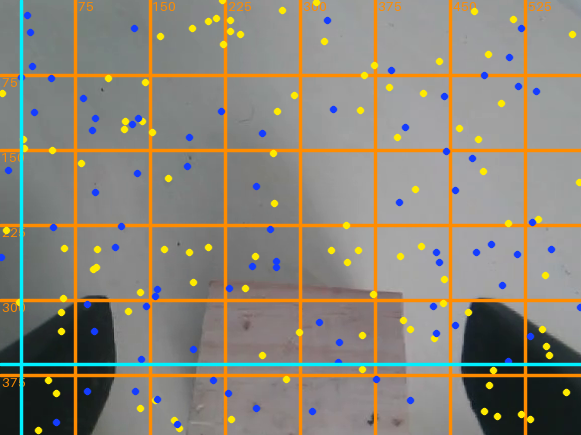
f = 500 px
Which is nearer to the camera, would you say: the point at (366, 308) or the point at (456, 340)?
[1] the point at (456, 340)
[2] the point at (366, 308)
2
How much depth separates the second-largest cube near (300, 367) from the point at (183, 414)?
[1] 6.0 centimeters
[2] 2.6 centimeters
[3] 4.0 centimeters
1
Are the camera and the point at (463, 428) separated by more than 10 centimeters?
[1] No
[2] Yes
2
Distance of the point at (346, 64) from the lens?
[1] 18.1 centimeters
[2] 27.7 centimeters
2
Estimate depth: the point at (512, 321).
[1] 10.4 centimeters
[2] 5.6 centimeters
1
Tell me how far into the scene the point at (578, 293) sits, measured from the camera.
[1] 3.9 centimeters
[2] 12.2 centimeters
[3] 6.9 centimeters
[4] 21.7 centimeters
4
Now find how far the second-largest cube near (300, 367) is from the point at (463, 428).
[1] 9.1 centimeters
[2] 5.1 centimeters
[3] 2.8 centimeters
1
